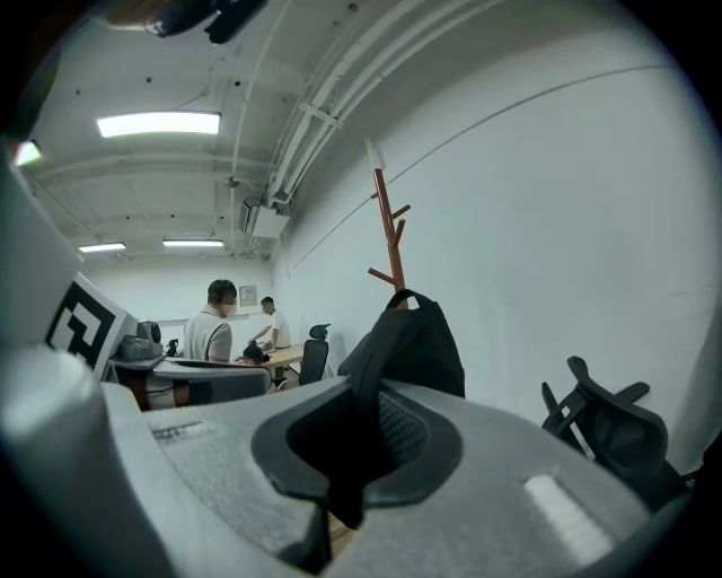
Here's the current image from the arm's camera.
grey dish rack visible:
NO
